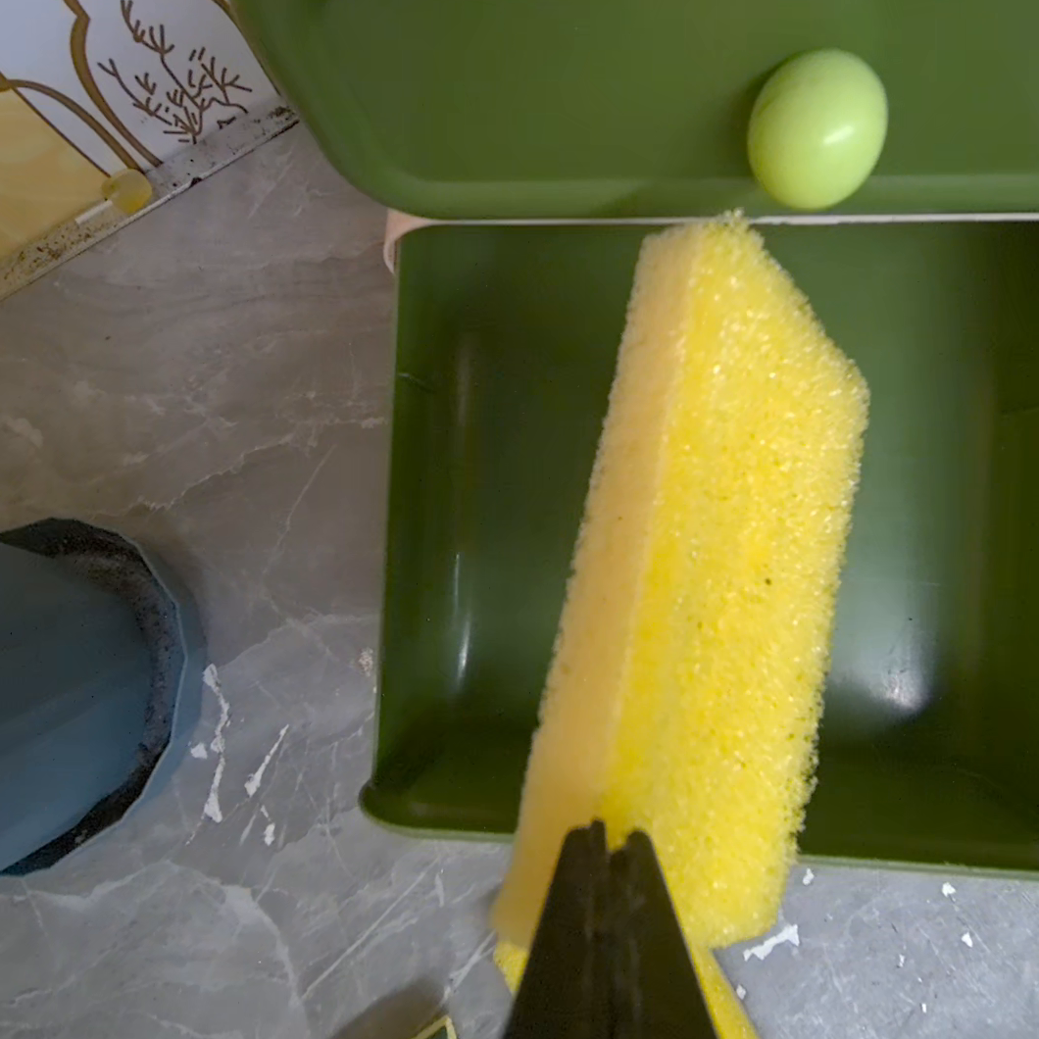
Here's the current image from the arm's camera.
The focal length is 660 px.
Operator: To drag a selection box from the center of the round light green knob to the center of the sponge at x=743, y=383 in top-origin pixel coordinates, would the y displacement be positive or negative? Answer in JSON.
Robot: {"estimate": "positive"}
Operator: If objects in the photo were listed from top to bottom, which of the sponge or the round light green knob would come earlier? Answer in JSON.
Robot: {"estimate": "the round light green knob"}
